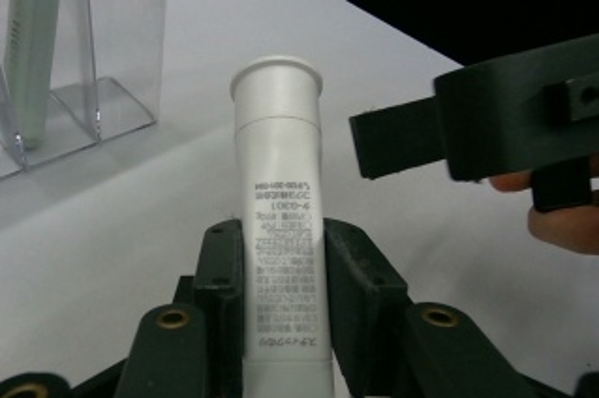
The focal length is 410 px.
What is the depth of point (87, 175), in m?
0.215
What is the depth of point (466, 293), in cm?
21.5
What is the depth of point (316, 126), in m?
0.097
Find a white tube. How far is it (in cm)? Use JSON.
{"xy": [282, 254], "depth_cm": 8.4}
